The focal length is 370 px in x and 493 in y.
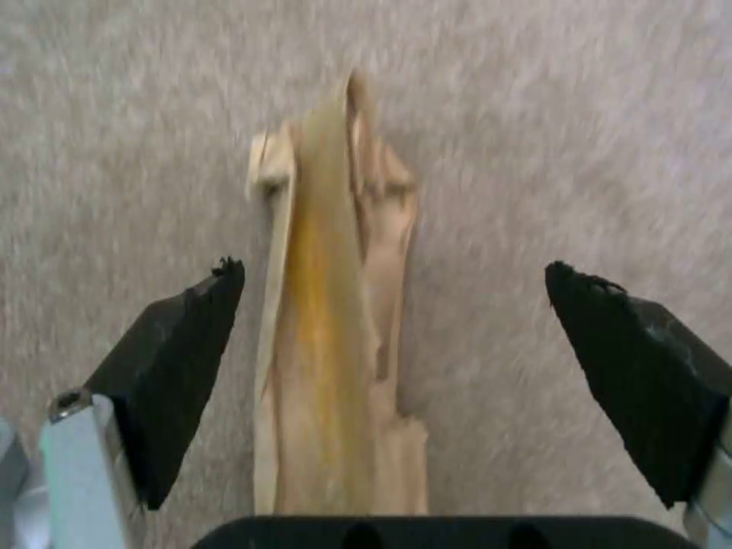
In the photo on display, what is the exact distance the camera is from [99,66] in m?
0.18

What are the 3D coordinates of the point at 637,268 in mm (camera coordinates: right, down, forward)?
(148, -3, 200)

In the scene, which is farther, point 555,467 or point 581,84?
point 581,84

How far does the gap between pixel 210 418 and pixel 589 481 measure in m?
0.18

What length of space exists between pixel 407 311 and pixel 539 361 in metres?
0.07

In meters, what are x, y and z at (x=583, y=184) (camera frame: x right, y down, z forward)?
(0.121, -0.038, 0.204)

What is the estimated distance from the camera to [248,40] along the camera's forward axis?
19.2cm

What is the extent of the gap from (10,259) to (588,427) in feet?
0.90

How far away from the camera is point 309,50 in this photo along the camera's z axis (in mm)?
196

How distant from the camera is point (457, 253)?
7.39 inches

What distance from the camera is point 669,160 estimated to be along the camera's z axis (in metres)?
0.21

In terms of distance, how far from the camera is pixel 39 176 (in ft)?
0.55

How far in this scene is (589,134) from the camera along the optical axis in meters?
0.21

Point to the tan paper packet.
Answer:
[335,344]

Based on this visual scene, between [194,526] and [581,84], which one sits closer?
[194,526]

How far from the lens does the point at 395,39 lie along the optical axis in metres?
0.20

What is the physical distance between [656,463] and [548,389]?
105mm
